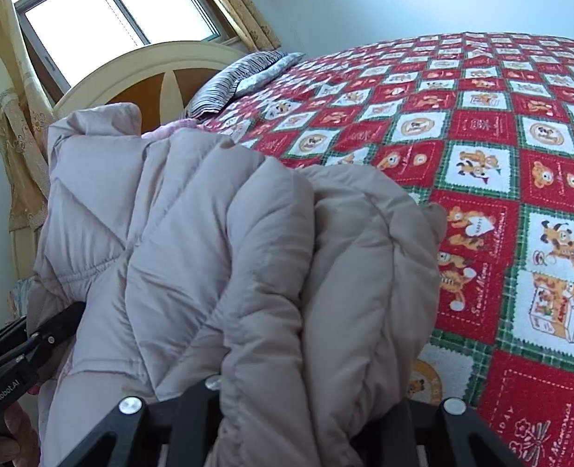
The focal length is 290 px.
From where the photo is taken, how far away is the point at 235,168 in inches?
4.77

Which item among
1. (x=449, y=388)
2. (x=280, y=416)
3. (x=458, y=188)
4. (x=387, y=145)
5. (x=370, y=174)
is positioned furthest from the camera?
(x=387, y=145)

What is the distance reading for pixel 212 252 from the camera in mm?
113

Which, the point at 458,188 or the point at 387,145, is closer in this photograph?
the point at 458,188

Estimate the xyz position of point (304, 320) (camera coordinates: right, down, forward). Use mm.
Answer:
(4, 21, 68)

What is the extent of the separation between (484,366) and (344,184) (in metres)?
0.15

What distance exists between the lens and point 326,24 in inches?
69.27

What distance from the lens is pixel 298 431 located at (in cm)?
4.8

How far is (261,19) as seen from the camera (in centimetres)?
150.8

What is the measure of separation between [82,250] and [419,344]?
18.3cm

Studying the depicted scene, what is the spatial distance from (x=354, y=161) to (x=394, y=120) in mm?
122

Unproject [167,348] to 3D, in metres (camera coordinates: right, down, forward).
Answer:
(-0.050, 0.047, 0.104)

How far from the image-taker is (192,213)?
0.386 feet

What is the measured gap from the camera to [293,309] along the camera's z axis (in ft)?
0.22

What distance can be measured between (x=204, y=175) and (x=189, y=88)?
60.05 inches

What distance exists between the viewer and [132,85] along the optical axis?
1113 mm

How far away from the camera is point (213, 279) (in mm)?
113

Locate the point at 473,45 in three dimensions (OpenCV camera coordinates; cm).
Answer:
(55.4, -58.3, 58.3)

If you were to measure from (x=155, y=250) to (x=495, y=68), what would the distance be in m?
0.70

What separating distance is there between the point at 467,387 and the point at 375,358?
0.439ft

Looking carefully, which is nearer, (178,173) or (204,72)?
(178,173)

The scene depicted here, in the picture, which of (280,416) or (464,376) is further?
(464,376)

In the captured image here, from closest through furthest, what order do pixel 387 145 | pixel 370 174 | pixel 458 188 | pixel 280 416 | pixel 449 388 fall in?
pixel 280 416 → pixel 370 174 → pixel 449 388 → pixel 458 188 → pixel 387 145
